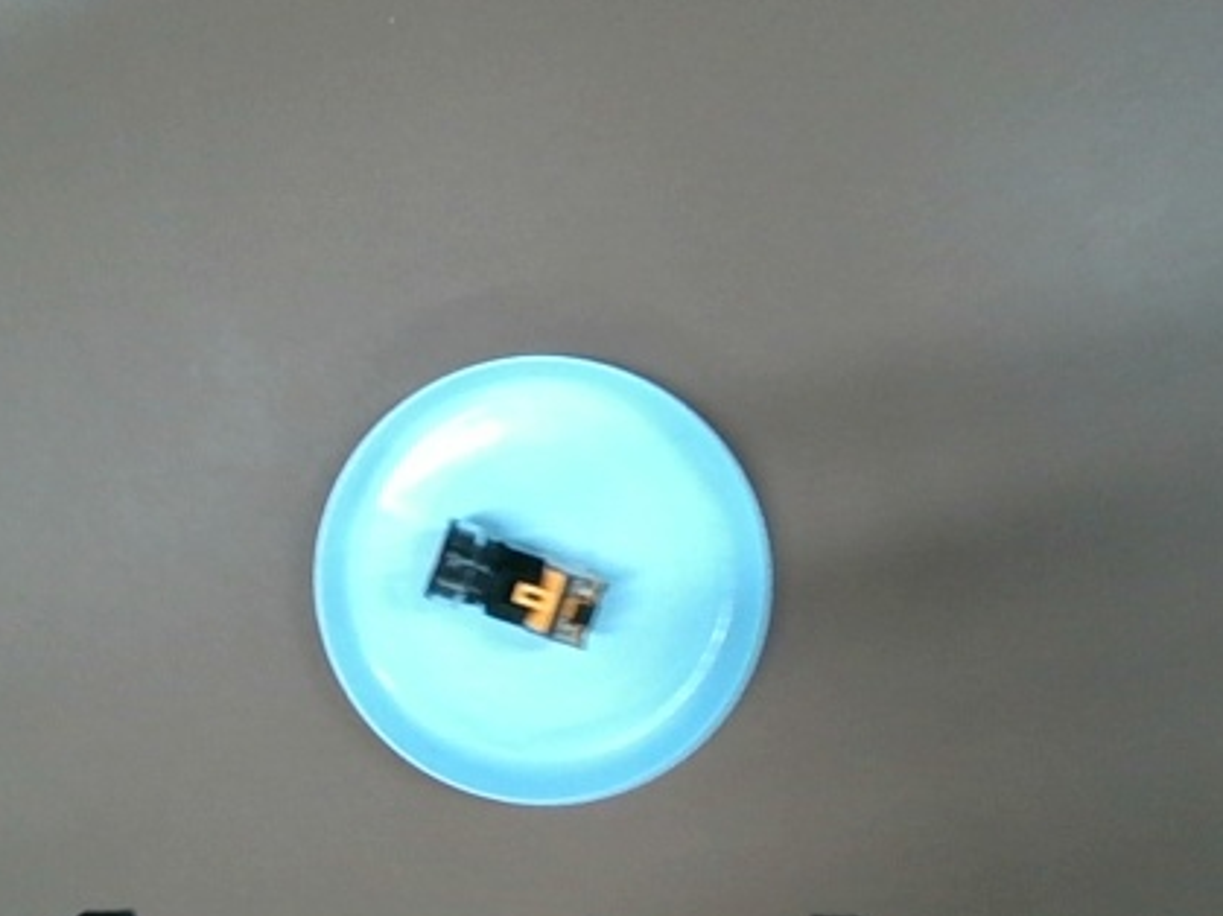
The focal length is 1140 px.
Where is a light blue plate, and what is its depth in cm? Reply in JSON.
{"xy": [564, 453], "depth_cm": 46.7}
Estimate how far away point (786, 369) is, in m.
0.469
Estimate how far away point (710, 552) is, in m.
0.469
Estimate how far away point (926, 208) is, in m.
0.460
